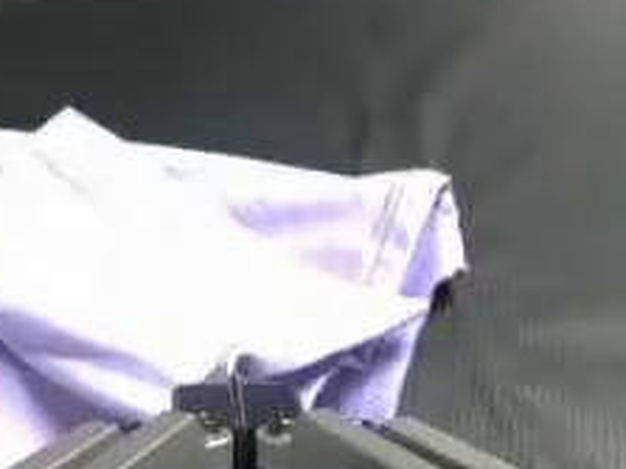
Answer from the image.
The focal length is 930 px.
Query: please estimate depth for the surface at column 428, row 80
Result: 380 mm
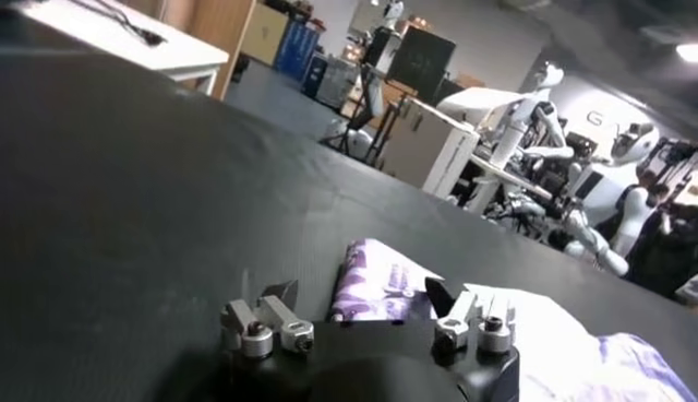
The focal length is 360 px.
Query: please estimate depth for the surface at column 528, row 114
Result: 2702 mm
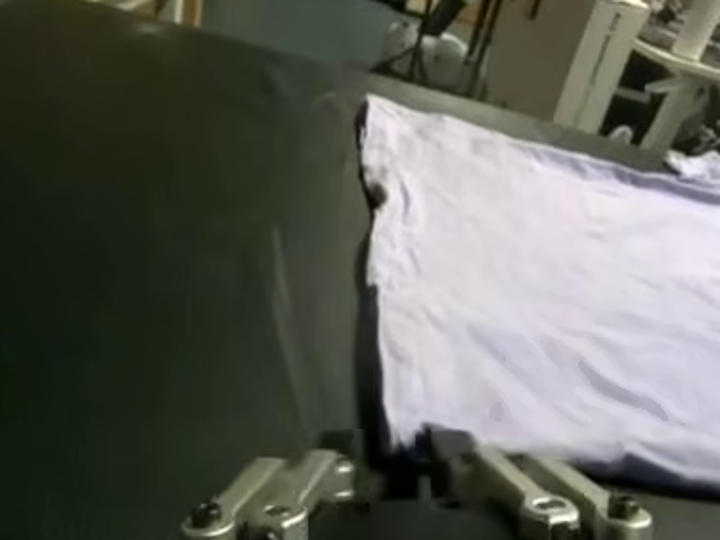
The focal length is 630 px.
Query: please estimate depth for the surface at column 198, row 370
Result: 245 mm
